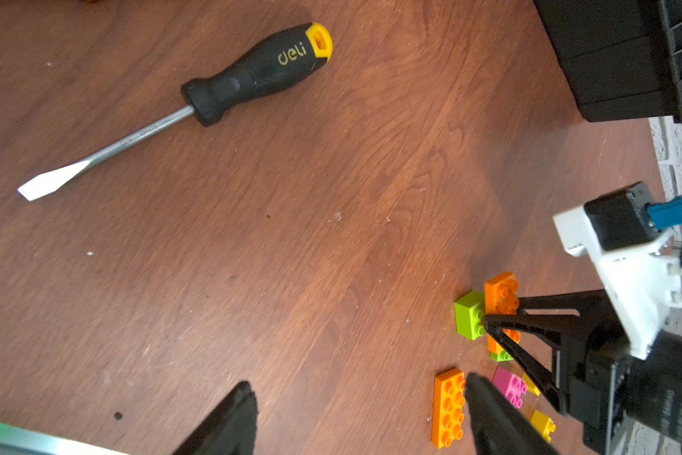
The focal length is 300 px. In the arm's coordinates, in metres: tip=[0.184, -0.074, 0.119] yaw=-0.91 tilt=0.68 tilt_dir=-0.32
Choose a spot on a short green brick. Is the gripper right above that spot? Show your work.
Short green brick: at (470, 308)
Spot straight below the gripper: (263, 282)
Gap right in the picture ≈ 0.183 m
Gap up in the picture ≈ -0.051 m
Picture right, in the arm's axes = (cos(yaw), sin(yaw)) = (cos(-0.91), sin(-0.91)) = (0.614, -0.790)
Picture up, in the arm's axes = (-sin(yaw), cos(yaw)) = (0.790, 0.614)
Move = gap right × picture right + gap up × picture up = 0.183 × (0.614, -0.790) + (-0.051) × (0.790, 0.614) = (0.072, -0.176) m
Target = tip + move = (0.184, -0.074) + (0.072, -0.176) = (0.256, -0.250) m
Distance to move = √(0.072² + (-0.176)²) = 0.190 m
Lined up (within 0.02 m)? 0.190 ≥ 0.02, so no
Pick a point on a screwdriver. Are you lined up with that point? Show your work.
Screwdriver: at (293, 52)
Spot straight below the gripper: (263, 282)
Gap right in the picture ≈ 0.015 m
Gap up in the picture ≈ 0.128 m
Picture right, in the arm's axes = (cos(yaw), sin(yaw)) = (cos(-0.91), sin(-0.91)) = (0.614, -0.790)
Picture up, in the arm's axes = (-sin(yaw), cos(yaw)) = (0.790, 0.614)
Move = gap right × picture right + gap up × picture up = 0.015 × (0.614, -0.790) + 0.128 × (0.790, 0.614) = (0.110, 0.067) m
Target = tip + move = (0.184, -0.074) + (0.110, 0.067) = (0.294, -0.007) m
Distance to move = √(0.110² + 0.067²) = 0.129 m
Lined up (within 0.02 m)? 0.129 ≥ 0.02, so no
